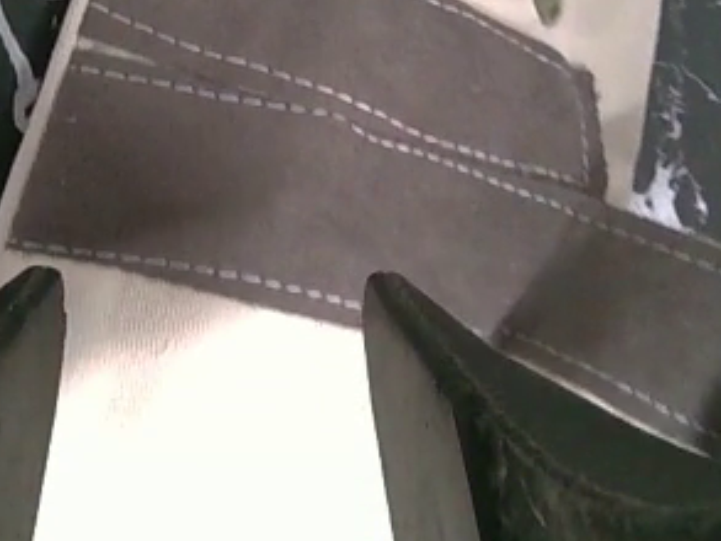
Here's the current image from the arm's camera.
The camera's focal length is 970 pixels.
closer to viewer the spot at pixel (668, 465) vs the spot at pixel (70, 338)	the spot at pixel (668, 465)
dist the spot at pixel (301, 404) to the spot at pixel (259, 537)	28 millimeters
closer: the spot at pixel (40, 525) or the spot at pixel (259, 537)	the spot at pixel (40, 525)
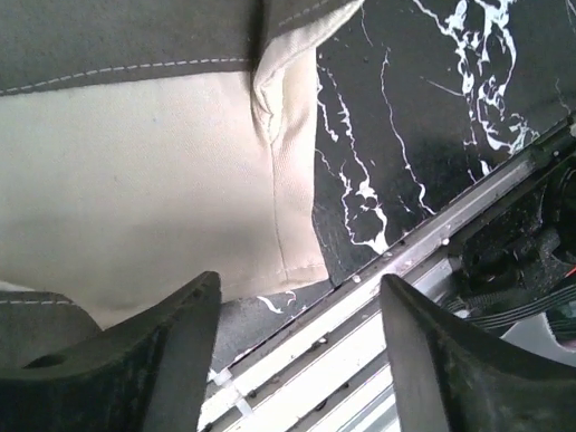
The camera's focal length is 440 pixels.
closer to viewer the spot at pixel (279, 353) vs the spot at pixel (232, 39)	the spot at pixel (232, 39)
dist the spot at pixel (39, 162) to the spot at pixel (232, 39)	81 millimeters
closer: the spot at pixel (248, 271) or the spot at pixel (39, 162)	the spot at pixel (39, 162)
